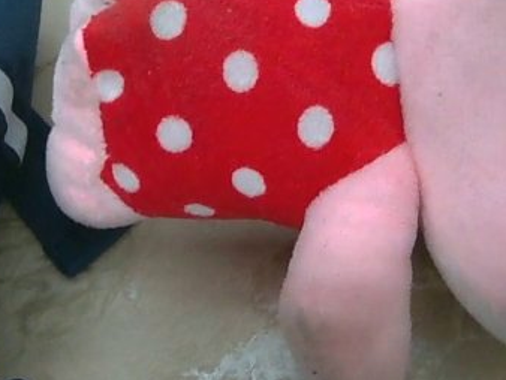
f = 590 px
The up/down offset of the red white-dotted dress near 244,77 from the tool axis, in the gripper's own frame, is 2.5 cm up.
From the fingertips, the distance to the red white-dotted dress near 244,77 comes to 5.1 cm.
